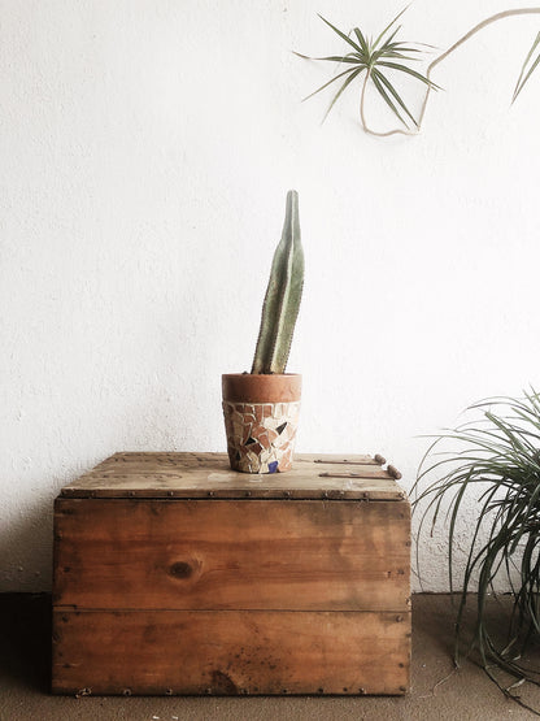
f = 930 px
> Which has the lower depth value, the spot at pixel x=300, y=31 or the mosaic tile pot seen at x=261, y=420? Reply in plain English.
Of the spot at pixel x=300, y=31 and the mosaic tile pot seen at x=261, y=420, the camera is closer to the mosaic tile pot seen at x=261, y=420.
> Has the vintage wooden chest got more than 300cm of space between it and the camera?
No.
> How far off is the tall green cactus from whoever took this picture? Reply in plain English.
The range from the camera to the tall green cactus is 178cm.
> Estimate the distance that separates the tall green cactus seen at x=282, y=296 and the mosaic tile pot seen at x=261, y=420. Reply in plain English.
The direct distance between the tall green cactus seen at x=282, y=296 and the mosaic tile pot seen at x=261, y=420 works out to 24cm.
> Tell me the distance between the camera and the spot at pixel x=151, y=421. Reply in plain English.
The depth of the spot at pixel x=151, y=421 is 202cm.
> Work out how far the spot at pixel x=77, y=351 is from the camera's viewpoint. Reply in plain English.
The range from the camera to the spot at pixel x=77, y=351 is 200cm.
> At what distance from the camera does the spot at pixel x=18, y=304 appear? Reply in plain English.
The depth of the spot at pixel x=18, y=304 is 200cm.
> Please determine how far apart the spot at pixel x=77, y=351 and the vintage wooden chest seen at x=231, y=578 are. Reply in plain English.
The vintage wooden chest seen at x=231, y=578 lies at a distance from the spot at pixel x=77, y=351 of about 66cm.
